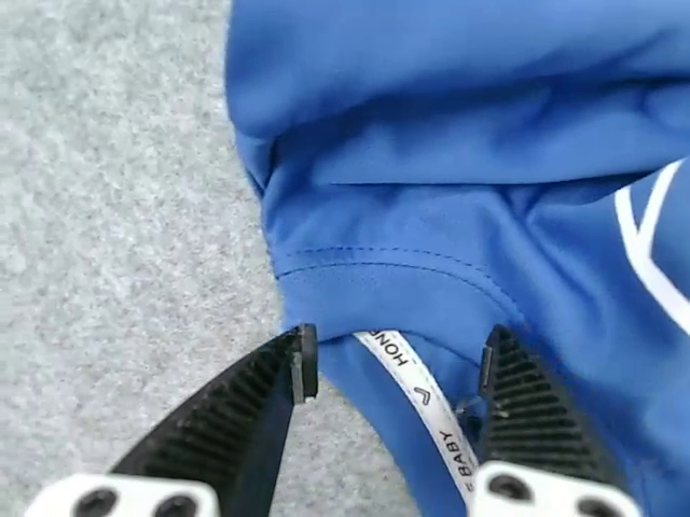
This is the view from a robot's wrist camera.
[request] Depth to the white label near (426, 404), please. [mm] Just the number.
[reply] 131
[request] I need to know which of the blue shirt near (431, 162) and the spot at pixel (217, 219) is farther from the camera.
[reply] spot at pixel (217, 219)
[request] Tell me how far it is between the spot at pixel (233, 70) and the blue shirt near (431, 162). [mm] Just the number.
[reply] 53
[request] Guess how far the spot at pixel (18, 114) is from the lens. [mm] Just the number.
[reply] 151
[request] Which object has the greater depth, the spot at pixel (233, 70) or the spot at pixel (79, 37)?
[reply] spot at pixel (79, 37)
[request] How far is the white label near (426, 404) located from the spot at pixel (18, 114)? [mm] Just the number.
[reply] 148
[request] The spot at pixel (372, 411) is how far from the spot at pixel (84, 185)? [mm] Just the number.
[reply] 109
[request] Quick one: depth of the spot at pixel (84, 185)? [mm] Just the number.
[reply] 150
